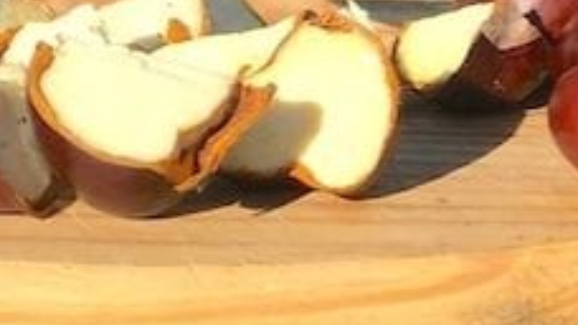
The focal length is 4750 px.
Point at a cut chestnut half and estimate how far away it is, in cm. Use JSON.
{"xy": [135, 123], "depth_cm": 74.7}
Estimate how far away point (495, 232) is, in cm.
76.0
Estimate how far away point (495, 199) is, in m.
0.78
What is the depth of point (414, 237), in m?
0.76
